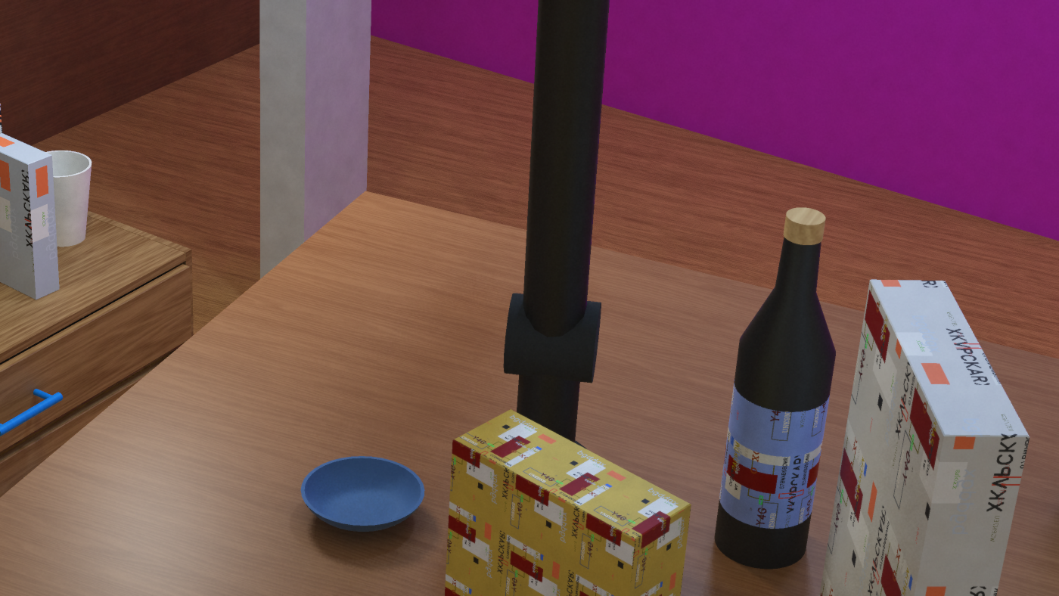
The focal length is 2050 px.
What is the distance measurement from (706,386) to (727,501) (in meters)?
0.269

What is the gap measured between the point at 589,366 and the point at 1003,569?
1.255 feet

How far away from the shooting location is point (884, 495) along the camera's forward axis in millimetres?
1430

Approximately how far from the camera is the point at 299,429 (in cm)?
180.1

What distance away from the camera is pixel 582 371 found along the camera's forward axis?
5.390ft

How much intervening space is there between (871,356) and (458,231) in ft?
2.516

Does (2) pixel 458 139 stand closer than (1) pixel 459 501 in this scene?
No

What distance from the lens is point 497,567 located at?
1.427 m

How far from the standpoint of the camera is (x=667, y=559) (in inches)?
53.79

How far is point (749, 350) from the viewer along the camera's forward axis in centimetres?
158.7

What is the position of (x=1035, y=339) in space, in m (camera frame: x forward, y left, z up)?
(3.927, -0.971, -0.081)

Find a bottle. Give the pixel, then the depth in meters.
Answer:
(778, 411), 1.589 meters

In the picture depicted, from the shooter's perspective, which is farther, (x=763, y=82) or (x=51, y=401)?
(x=763, y=82)

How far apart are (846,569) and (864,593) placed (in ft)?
0.176

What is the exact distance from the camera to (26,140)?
14.434 feet

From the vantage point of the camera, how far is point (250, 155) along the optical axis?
4.442 meters

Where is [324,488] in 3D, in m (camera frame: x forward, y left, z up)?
(1.706, 0.171, -0.159)

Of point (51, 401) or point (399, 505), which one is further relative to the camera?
point (51, 401)
